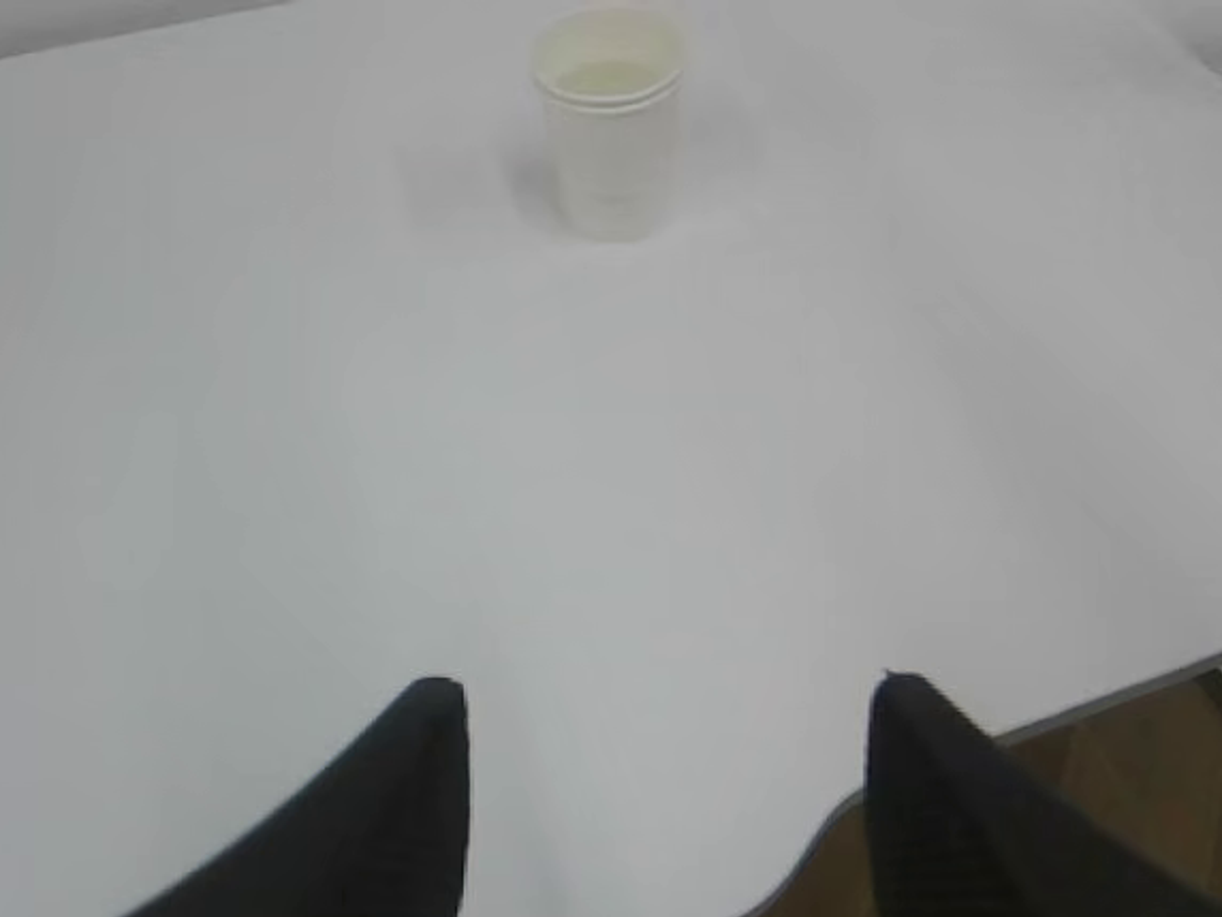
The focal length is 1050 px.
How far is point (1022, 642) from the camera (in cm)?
36.6
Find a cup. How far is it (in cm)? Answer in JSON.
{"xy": [609, 63], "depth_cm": 48.7}
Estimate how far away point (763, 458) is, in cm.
41.8
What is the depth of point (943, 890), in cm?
9.3
